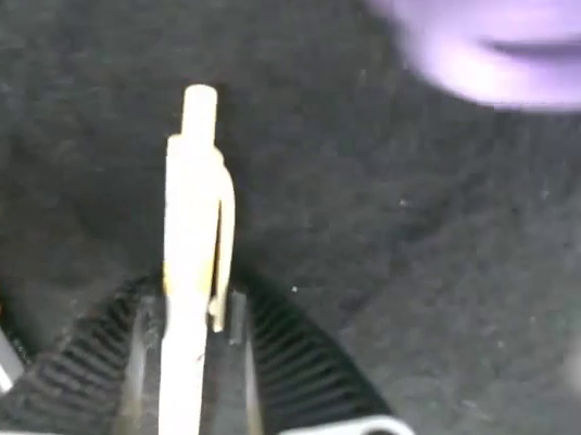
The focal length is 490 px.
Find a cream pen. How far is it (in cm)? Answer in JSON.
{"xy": [196, 214], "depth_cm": 10.3}
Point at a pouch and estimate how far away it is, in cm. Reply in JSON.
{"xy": [494, 21], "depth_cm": 8.5}
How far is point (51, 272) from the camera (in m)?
0.119
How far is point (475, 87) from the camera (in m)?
0.091
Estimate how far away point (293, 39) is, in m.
0.089
